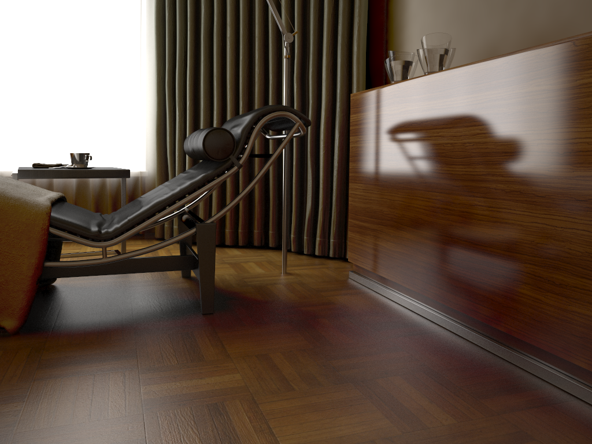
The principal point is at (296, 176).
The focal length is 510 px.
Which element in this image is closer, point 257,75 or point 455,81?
point 455,81

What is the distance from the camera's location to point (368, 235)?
7.51 feet

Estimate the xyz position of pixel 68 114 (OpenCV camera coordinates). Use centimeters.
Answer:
(-152, -41, 341)

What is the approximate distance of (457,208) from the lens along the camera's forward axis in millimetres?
1694

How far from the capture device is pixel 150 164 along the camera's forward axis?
3605 mm

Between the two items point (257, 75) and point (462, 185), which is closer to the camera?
point (462, 185)

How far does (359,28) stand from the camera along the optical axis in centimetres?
287

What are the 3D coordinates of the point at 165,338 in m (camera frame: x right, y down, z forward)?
(-0.42, 0.52, 1.65)

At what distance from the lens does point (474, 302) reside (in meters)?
1.62

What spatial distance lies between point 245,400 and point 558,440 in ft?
2.27

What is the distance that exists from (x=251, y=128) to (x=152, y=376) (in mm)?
986

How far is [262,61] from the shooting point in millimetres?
3195

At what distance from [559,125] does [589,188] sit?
179 millimetres

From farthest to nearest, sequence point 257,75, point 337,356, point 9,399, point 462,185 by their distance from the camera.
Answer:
point 257,75 → point 462,185 → point 337,356 → point 9,399

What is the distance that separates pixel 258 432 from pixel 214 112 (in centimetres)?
244

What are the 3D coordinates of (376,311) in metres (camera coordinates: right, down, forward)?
(0.31, 0.52, 1.97)

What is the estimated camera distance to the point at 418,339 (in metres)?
1.66

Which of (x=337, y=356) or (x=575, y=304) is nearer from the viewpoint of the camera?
(x=575, y=304)

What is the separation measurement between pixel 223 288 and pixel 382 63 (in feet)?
5.34

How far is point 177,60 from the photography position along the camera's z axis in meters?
3.39

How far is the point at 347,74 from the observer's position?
292cm

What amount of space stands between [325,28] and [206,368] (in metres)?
2.11

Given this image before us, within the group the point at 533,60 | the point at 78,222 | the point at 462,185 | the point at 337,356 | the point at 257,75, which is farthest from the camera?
the point at 257,75
